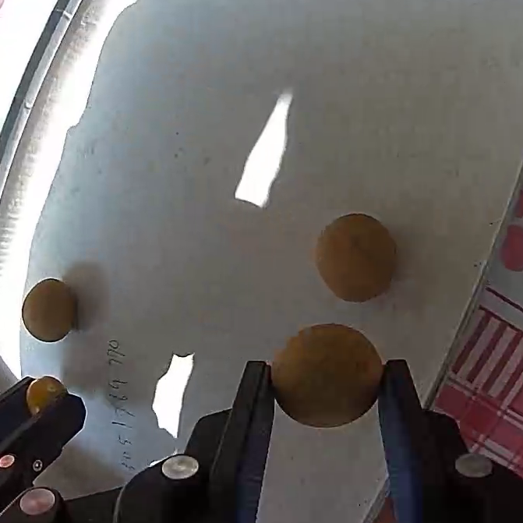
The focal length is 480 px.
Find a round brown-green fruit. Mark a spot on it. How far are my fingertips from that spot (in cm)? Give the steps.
Where the fingertips would meet: at (327, 388), depth ≈ 12.9 cm
Round brown-green fruit: at (324, 376), depth ≈ 11.0 cm
Forward = object depth - fingertip depth = 11.0 - 12.9 = -1.9 cm
Right of the fingertips ≈ -0.1 cm
Down from the fingertips ≈ -0.8 cm
Distance = sqrt(forward^2 + right^2 + down^2) = sqrt((-1.9)^2 + (-0.1)^2 + (-0.8)^2) = 2.1 cm
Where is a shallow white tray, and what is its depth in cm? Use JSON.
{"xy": [358, 38], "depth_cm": 17.0}
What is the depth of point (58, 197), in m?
0.206
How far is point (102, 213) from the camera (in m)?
0.197
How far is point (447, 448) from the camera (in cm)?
8.3
